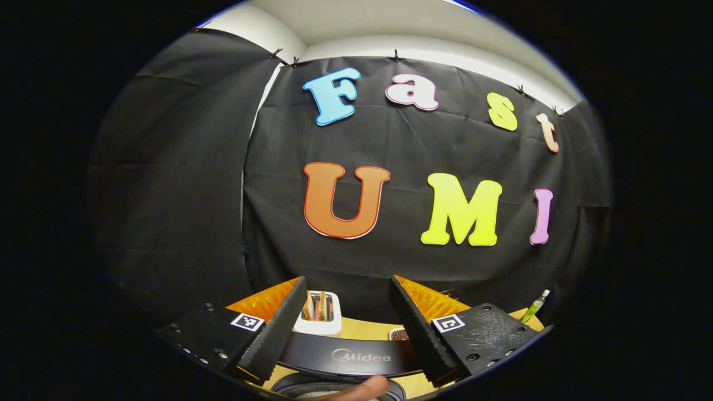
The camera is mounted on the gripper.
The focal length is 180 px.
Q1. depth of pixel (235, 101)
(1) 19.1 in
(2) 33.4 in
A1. 1

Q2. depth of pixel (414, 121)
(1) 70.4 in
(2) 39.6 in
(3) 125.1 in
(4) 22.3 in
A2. 4

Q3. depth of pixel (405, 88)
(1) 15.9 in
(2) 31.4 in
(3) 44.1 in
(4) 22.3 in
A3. 4

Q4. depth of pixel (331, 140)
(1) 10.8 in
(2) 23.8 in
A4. 2

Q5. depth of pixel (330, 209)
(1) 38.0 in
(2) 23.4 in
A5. 2

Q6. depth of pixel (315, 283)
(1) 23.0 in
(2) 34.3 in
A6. 1

